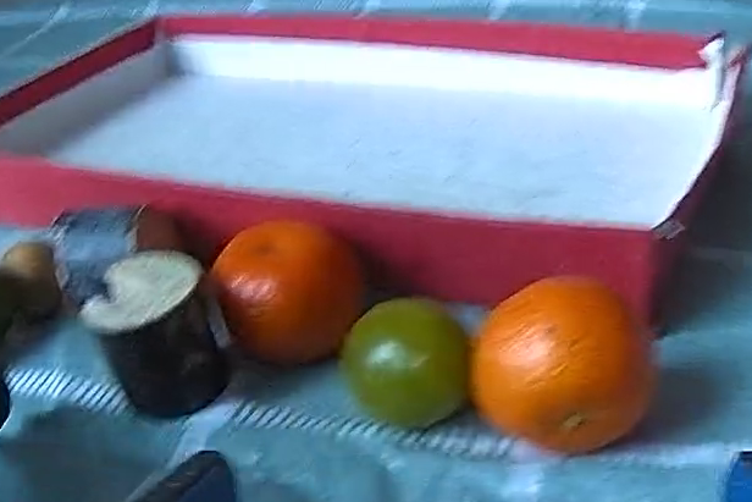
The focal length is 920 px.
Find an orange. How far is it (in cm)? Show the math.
Pixel: (560, 373)
Opposite edges: (481, 329), (652, 396)
Apparent size = sqrt((652 - 481)**2 + (396 - 329)**2) = 184 px
Actual size ~ 4.3 cm
Depth = focal length * actual size / apparent size = 920 * 4.3 / 184 = 21.5 cm
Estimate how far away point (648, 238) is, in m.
0.25
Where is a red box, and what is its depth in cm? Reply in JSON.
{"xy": [479, 158], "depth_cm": 37.9}
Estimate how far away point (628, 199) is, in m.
0.34
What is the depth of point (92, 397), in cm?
24.9
